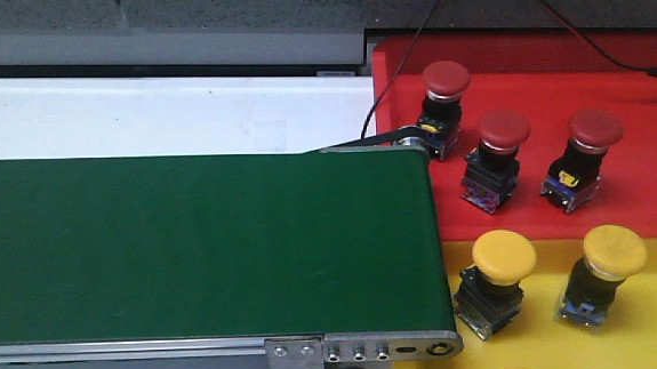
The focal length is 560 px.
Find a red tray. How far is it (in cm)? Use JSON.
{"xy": [543, 74], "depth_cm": 56.5}
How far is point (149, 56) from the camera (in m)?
0.568
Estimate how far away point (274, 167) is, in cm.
39.7
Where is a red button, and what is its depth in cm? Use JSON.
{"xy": [597, 128], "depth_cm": 40.4}
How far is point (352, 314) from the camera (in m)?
0.326
